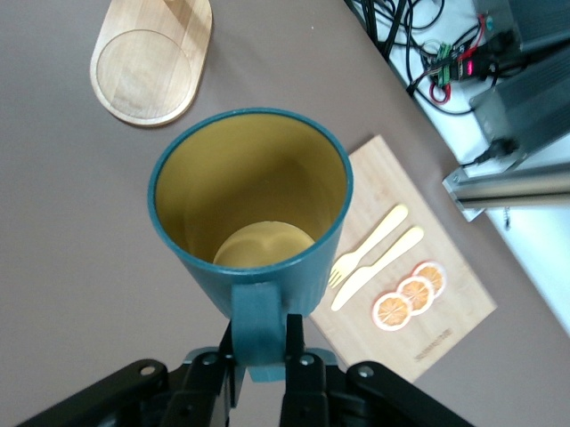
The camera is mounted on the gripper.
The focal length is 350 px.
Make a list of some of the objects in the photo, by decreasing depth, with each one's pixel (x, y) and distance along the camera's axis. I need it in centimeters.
orange slice: [432, 270]; 51.6 cm
orange slice: [419, 291]; 51.1 cm
wooden knife: [414, 235]; 50.8 cm
wooden cutting board: [381, 183]; 50.6 cm
orange slice: [392, 310]; 50.4 cm
wooden fork: [346, 264]; 49.2 cm
wooden cutting board: [148, 58]; 45.7 cm
metal aluminum bar: [549, 184]; 36.7 cm

